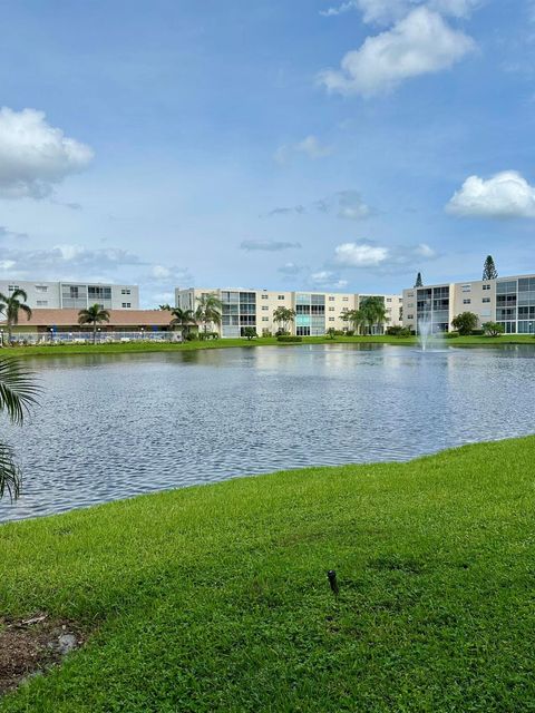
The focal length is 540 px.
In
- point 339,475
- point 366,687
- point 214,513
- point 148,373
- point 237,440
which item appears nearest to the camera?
point 366,687

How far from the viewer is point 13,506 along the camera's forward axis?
10.7m

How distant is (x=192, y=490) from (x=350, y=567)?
522 cm

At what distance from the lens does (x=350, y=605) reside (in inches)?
197

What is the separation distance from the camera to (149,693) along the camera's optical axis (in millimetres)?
3979

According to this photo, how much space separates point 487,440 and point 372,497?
8.43m

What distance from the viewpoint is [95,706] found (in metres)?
3.87

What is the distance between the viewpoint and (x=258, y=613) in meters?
4.93

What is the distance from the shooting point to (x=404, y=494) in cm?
879

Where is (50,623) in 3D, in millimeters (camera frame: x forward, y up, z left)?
(5086, -2502, 2032)

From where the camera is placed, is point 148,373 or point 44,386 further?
point 148,373

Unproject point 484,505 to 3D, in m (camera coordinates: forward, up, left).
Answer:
(7.75, -2.13, -3.10)

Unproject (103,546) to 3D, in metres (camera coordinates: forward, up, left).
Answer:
(6.92, -2.42, 2.10)

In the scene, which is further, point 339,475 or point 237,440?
point 237,440

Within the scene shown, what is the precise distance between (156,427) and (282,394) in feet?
31.7

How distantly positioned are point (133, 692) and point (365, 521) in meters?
4.05

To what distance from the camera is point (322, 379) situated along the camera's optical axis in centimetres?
3578

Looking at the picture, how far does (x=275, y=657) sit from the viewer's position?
4281 millimetres

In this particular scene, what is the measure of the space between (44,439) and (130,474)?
6078 mm

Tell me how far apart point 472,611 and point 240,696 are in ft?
7.20

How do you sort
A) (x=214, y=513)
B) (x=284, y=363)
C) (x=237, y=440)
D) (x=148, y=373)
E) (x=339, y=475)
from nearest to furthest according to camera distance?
1. (x=214, y=513)
2. (x=339, y=475)
3. (x=237, y=440)
4. (x=148, y=373)
5. (x=284, y=363)

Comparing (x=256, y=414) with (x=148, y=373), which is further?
(x=148, y=373)

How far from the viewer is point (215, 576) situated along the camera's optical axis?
18.8 ft
